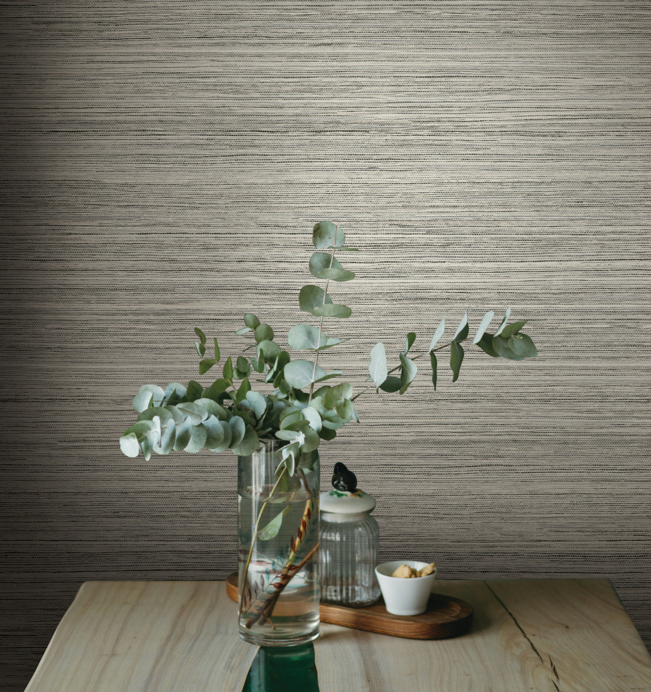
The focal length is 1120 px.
measured depth of the jar lid at (347, 501): 1.46 meters
farther of the glass jar at (349, 549) and the spot at (521, 455): the spot at (521, 455)
depth at the spot at (583, 492): 1.80 meters
